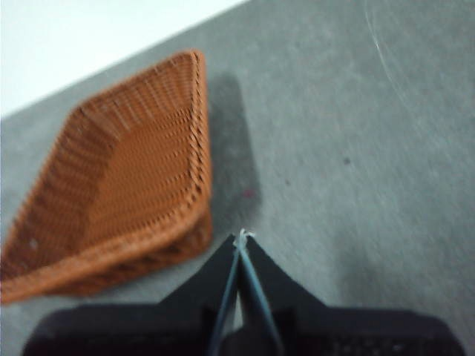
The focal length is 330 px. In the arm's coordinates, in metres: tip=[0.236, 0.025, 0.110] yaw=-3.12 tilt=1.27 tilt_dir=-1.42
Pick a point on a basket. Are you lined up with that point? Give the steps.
Basket: at (111, 186)
Going straight down, the gripper lands at: (310, 351)
Gap right in the image ≈ -0.195 m
Gap up in the image ≈ 0.201 m
Image right, in the arm's axes = (cos(yaw), sin(yaw)) = (cos(-3.12), sin(-3.12)) = (-1.000, -0.022)
Image up, in the arm's axes = (-sin(yaw), cos(yaw)) = (0.022, -1.000)
Move = gap right × image right + gap up × image up = -0.195 × (-1.000, -0.022) + 0.201 × (0.022, -1.000) = (0.199, -0.197) m
New position = tip + move = (0.236, 0.025) + (0.199, -0.197) = (0.435, -0.172) m
Length of the move = √(0.199² + (-0.197)²) = 0.280 m
Lined up (within 0.02 m)? 0.280 ≥ 0.02, so no
